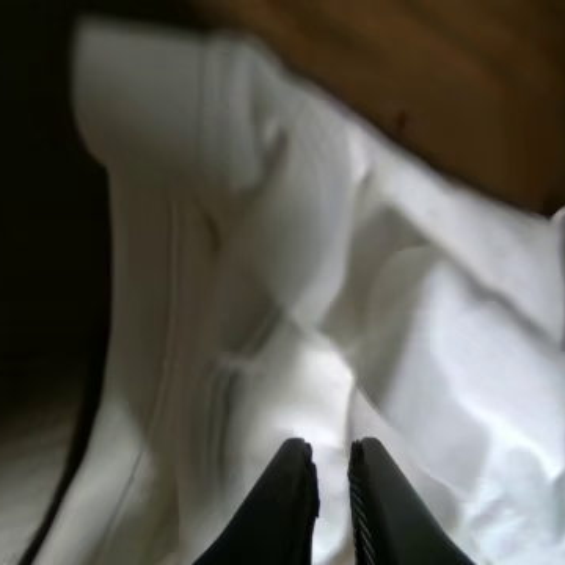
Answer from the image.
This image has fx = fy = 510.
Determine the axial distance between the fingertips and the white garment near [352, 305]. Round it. 6 cm forward.
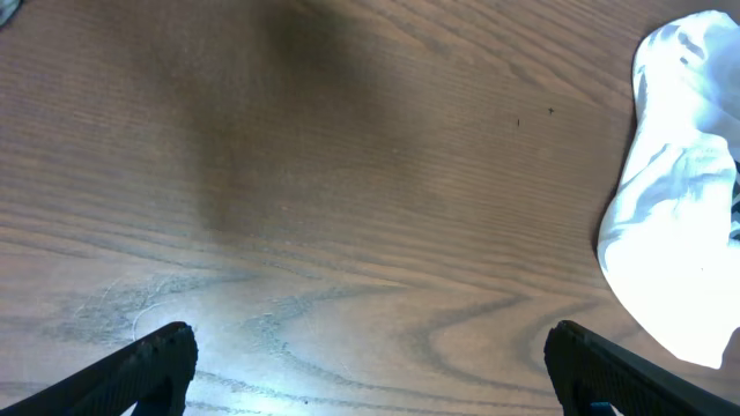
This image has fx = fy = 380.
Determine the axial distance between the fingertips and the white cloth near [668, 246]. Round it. 24 cm forward.
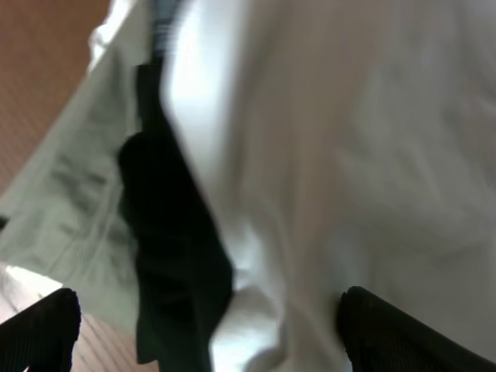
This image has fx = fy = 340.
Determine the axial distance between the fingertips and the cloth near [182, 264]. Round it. 4 cm forward.
